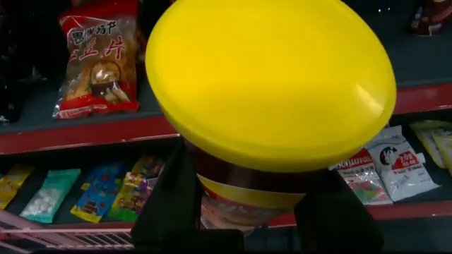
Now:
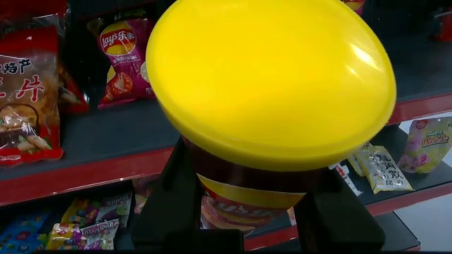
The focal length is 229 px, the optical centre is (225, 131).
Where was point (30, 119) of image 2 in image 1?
[115, 74]
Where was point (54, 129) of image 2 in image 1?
[132, 84]
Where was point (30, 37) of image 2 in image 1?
[115, 3]
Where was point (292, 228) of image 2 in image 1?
hidden
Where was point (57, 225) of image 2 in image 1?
[129, 173]
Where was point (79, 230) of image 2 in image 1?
[145, 180]
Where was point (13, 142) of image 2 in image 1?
[101, 93]
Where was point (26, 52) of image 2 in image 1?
[113, 15]
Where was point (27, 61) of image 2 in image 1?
[114, 23]
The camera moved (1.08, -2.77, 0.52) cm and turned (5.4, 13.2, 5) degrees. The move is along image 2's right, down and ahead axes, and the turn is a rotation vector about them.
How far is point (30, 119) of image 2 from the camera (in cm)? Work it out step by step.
In image 1: (115, 74)
Lens distortion: small
With the camera's turn undone = (115, 74) rotated by (-5.4, -13.2, -5) degrees = (39, 103)
Disparity in y = 103 - 119 = -16 px
Pixels from centre = 103 - 131 = -28 px
Depth = (focal length × move down - pixels from centre × move ahead) / disparity = (229 × (-2.77) - (-28) × 0.52) / (-16) = (-634.33 - (-14.56)) / (-16) = -619.77 / (-16) = 38.7 cm
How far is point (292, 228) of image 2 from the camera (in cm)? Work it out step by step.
In image 1: hidden, so can't triangulate
Depth ≈ 68.6 cm
